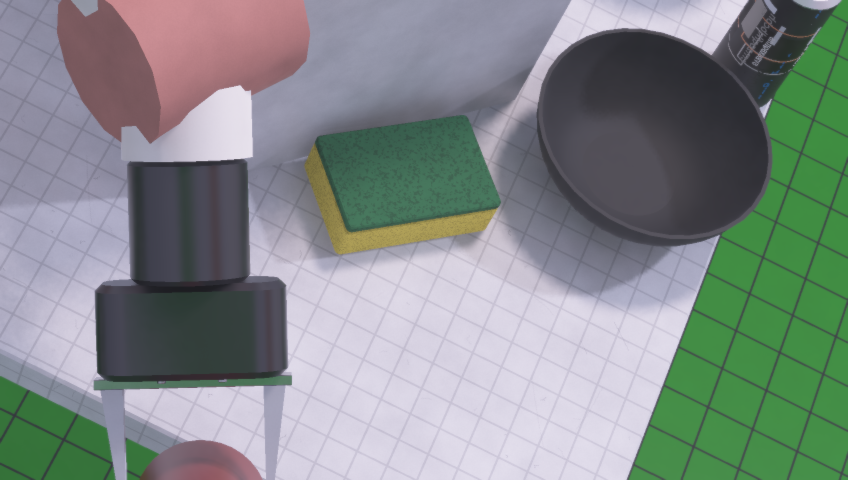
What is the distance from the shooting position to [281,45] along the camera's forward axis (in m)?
1.46

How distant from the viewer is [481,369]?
1.72 meters

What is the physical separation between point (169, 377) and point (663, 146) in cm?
51.0

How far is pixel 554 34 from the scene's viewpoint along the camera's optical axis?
188.0cm

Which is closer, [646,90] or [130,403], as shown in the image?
[130,403]

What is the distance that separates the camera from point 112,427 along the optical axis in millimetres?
1488

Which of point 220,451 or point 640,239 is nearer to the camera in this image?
point 220,451

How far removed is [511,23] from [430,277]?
176 millimetres

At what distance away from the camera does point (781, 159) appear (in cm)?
298.2

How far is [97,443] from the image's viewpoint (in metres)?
2.56

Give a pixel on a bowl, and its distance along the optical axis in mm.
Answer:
(652, 137), 1851 mm

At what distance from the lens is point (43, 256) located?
65.76 inches

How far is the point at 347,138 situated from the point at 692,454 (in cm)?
110.2

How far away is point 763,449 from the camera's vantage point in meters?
2.78

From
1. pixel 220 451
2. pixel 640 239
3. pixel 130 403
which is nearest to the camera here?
pixel 220 451

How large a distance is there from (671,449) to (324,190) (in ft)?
3.58

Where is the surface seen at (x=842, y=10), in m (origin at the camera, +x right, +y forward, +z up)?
(0.495, 3.124, 0.272)

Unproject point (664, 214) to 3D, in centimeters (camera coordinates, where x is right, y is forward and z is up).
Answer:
(16.6, 182.0, 1.8)
